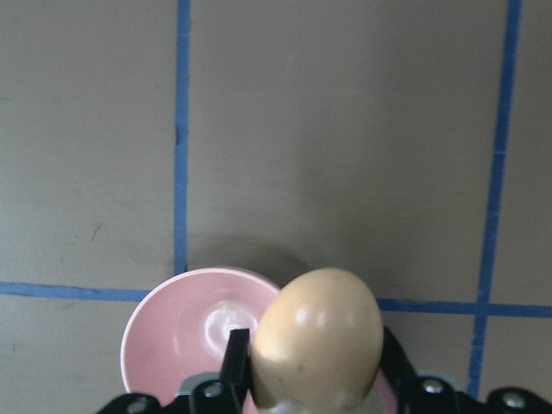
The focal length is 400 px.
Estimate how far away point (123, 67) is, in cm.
30.4
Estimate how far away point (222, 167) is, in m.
0.31
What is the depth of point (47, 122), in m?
0.31
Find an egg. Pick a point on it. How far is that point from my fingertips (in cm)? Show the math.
Where the fingertips would meet: pixel (309, 351), depth ≈ 16.0 cm
Egg: pixel (316, 345), depth ≈ 13.0 cm
Ahead = object depth - fingertip depth = 13.0 - 16.0 = -3.0 cm
Right of the fingertips ≈ 0.0 cm
Down from the fingertips ≈ -1.3 cm
Distance = √(ahead² + right² + down²) = √((-3.0)² + 0.0² + (-1.3)²) = 3.3 cm
